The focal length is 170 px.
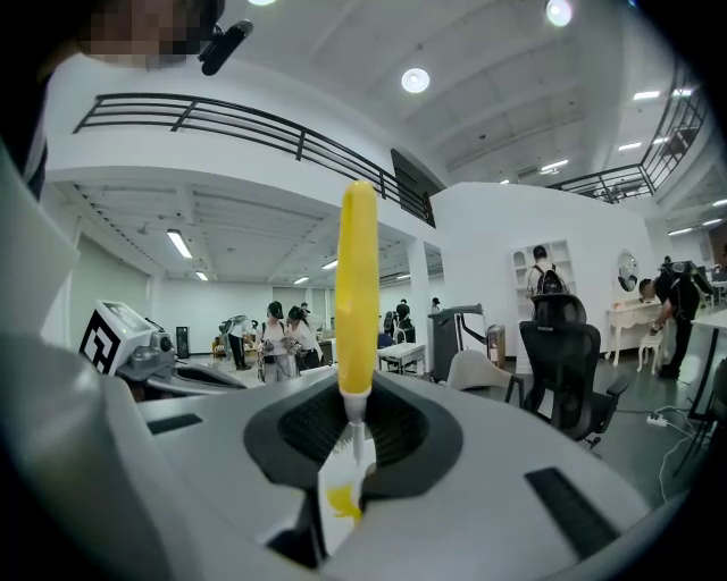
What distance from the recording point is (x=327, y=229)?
256.8 cm

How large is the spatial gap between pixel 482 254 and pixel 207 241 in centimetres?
531.2

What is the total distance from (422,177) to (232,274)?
7523 millimetres

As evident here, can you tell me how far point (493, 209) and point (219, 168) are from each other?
13.430ft

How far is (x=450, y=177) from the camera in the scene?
5.412 metres

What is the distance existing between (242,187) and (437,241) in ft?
11.694

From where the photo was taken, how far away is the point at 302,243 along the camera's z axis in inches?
126.86

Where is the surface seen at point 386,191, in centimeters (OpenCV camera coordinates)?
(47.6, -179.6, 295.5)

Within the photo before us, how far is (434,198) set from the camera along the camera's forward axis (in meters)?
3.602

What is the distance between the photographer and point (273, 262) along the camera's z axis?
4.342m

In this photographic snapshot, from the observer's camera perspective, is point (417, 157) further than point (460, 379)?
Yes

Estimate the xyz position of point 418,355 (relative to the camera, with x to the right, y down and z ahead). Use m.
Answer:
(0.922, 1.112, 2.585)

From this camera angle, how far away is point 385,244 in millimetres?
3931

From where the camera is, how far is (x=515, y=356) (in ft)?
7.247

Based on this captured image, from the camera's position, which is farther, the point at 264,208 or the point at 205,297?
the point at 205,297

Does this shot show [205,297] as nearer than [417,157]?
No

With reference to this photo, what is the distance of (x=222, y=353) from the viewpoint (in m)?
4.525
